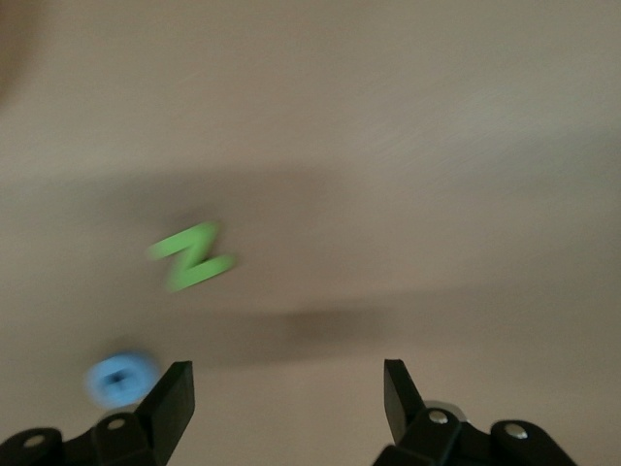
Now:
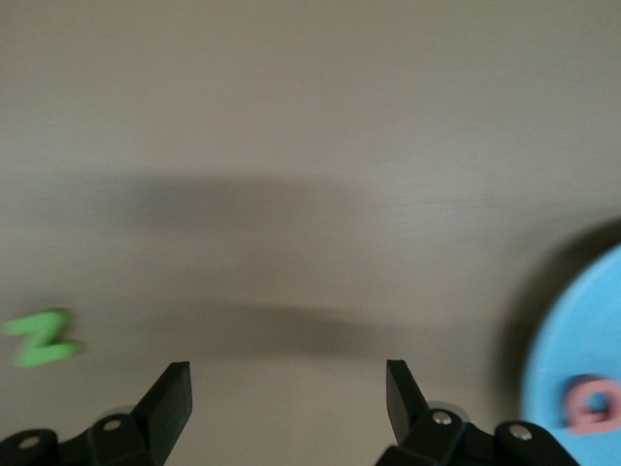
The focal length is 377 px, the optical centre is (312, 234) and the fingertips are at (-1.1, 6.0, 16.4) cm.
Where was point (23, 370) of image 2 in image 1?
[175, 295]
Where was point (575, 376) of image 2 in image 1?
out of view
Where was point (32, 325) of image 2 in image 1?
[185, 242]
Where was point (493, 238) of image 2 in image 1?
out of view
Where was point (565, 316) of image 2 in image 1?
out of view
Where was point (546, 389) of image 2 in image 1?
out of view
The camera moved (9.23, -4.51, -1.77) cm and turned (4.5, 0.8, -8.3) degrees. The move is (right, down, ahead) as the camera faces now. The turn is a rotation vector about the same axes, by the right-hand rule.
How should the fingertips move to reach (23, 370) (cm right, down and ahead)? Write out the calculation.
In image 1: (175, 295)
Lens distortion: small
Corrected for the turn = (175, 295) rotated by (-4.5, -0.8, 8.3) degrees = (157, 305)
Disparity in x = 157 - 23 = 134 px
Pixels from centre = 157 - 312 = -155 px
Depth = (focal length * move right - pixels from centre * move ahead) / disparity = (377 * 9.23 - (-155) * (-1.77)) / 134 = (3479.71 - 274.35) / 134 = 3205.36 / 134 = 23.9 cm
Right of the camera ~ -18.5 cm
Down from the camera ~ 8.8 cm
Offset = (right, down, depth) - fingertips = (-18.5, 8.8, 23.9) - (-1.1, 6.0, 16.4) = (-17.4, 2.8, 7.5) cm
Between the fingers? no
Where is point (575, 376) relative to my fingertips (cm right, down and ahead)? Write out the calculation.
In image 1: out of view, so can't triangulate
Estimated depth ~ 21.7 cm
Right of the camera ~ 15.4 cm
Down from the camera ~ 8.3 cm
Offset = (right, down, depth) - fingertips = (15.4, 8.3, 21.7) - (-1.1, 6.0, 16.4) = (16.5, 2.3, 5.3) cm
Between the fingers? no
